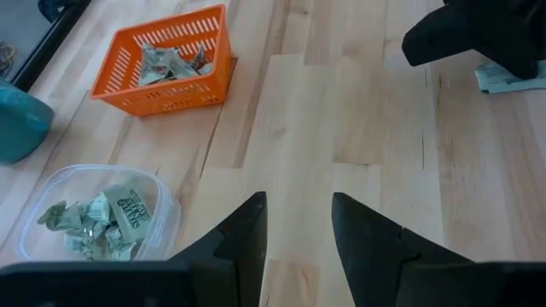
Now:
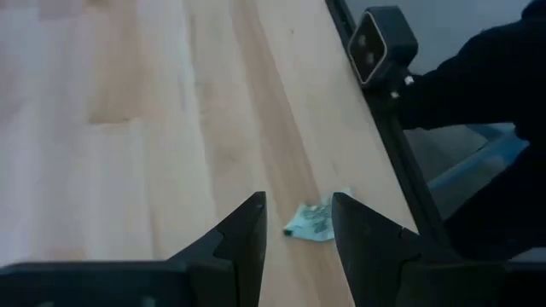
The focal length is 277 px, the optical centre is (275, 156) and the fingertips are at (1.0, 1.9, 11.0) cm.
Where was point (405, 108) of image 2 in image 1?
out of view
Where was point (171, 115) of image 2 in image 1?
[409, 171]
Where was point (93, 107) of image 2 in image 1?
[338, 147]
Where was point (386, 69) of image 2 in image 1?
out of view
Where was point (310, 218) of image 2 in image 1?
out of view
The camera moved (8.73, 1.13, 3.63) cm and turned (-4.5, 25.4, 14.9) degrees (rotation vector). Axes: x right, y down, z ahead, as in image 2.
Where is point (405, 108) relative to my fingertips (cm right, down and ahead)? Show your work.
In image 1: out of view, so can't triangulate
Depth ≈ 22.2 cm
Right of the camera = (x − centre x) × depth / focal length = (405 − 275) × 22.2 / 277 = 10.4 cm
Down from the camera = (y − centre y) × depth / focal length = (108 − 156) × 22.2 / 277 = -3.8 cm
Offset = (right, down, depth) − fingertips = (10.4, -3.8, 22.2) − (1.0, 1.9, 11.0) = (9.4, -5.7, 11.2) cm
If I closed now, would that point be between the fingertips? no
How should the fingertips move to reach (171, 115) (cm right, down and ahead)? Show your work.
In image 1: (409, 171)
Lens distortion: small
Without the rotation = (409, 171) rotated by (4.5, -25.4, -14.9) degrees = (275, 132)
Shift in x = 275 − 171 = 104 px
Pixels from centre = 275 − 275 = 0 px
Depth = (focal length × move right − pixels from centre × move ahead) / shift = (277 × 8.73 − 0 × 3.63) / 104 = (2418.21 − 0) / 104 = 2418.21 / 104 = 23.3 cm
Right of the camera = (x − centre x) × depth / focal length = (171 − 275) × 23.3 / 277 = -8.7 cm
Down from the camera = (y − centre y) × depth / focal length = (115 − 156) × 23.3 / 277 = -3.4 cm
Offset = (right, down, depth) − fingertips = (-8.7, -3.4, 23.3) − (1.0, 1.9, 11.0) = (-9.7, -5.3, 12.3) cm
If I closed now, would that point be between the fingertips? no
